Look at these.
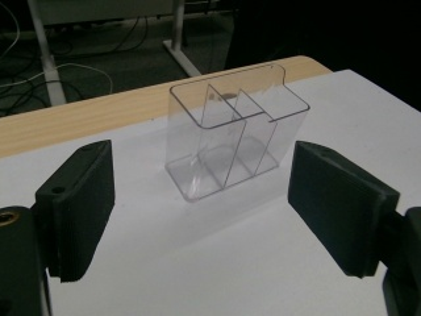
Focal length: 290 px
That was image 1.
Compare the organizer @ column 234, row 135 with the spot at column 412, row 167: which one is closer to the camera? The organizer @ column 234, row 135
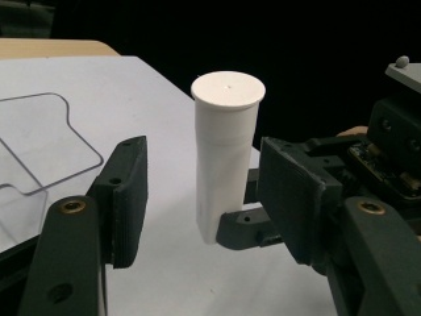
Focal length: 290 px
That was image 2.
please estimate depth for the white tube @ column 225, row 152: 0.125 metres
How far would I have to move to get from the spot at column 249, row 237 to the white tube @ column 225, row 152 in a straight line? 0.050 metres
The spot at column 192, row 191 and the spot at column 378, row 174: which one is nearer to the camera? The spot at column 378, row 174
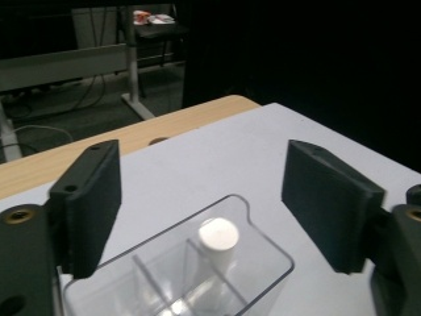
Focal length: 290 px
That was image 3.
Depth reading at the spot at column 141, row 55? 2.323 metres
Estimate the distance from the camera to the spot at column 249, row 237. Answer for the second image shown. 0.147 metres
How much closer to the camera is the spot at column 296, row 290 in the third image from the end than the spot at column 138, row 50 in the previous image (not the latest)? 0.914 metres
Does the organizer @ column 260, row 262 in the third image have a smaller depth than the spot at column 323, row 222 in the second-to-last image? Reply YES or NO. NO
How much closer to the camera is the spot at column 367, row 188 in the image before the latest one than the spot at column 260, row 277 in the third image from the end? 0.078 metres
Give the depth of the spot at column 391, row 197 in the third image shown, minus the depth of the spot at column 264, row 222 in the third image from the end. 0.091 metres
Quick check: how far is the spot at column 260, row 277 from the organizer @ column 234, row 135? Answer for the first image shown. 0.125 metres
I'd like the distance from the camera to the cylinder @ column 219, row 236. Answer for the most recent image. 0.193 metres
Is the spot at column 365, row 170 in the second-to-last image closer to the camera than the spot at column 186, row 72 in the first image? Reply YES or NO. YES
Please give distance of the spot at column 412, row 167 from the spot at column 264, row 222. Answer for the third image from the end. 0.229 metres
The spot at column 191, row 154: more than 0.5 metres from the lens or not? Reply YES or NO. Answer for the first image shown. NO
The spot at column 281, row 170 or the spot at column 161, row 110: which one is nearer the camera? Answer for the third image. The spot at column 281, row 170
